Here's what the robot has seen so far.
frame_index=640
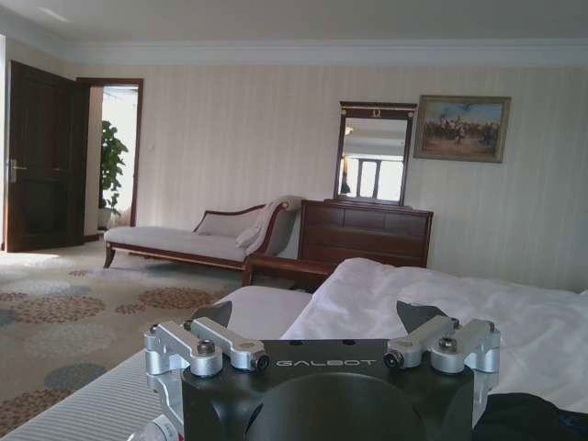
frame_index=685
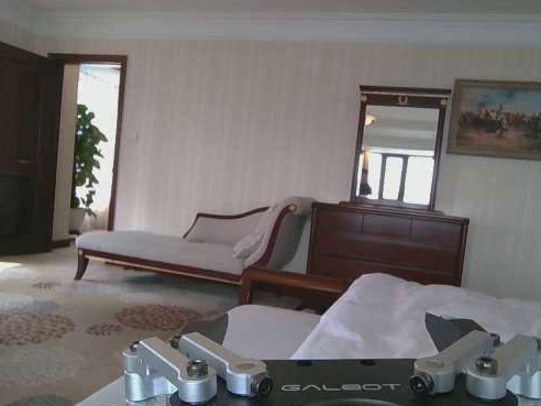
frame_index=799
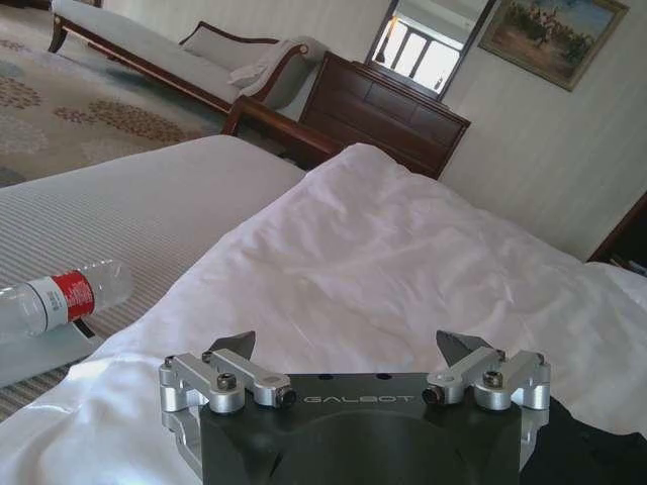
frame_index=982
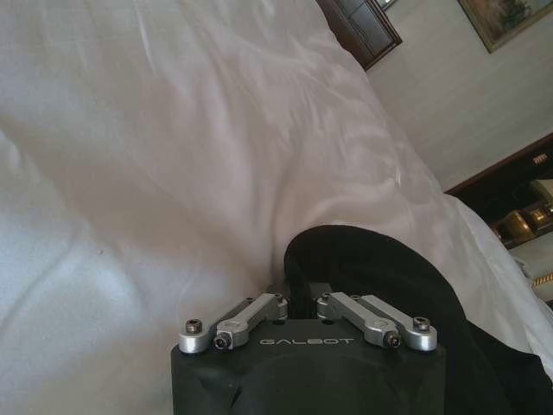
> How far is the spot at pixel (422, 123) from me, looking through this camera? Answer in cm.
319
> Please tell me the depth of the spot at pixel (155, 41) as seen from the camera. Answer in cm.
18
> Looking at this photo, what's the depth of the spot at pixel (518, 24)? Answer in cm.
268
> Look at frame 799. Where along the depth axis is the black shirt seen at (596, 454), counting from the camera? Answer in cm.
44
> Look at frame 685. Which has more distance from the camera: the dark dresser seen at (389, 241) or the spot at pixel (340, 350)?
dark dresser seen at (389, 241)
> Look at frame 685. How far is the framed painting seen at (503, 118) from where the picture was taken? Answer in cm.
328
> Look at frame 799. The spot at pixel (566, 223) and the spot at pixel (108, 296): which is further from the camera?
spot at pixel (566, 223)
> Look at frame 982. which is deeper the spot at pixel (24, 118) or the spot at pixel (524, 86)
spot at pixel (524, 86)
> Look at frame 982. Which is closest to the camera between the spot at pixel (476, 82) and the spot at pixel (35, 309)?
spot at pixel (35, 309)
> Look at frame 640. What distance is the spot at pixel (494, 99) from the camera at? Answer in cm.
328
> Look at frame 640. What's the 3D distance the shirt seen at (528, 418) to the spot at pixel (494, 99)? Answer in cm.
348
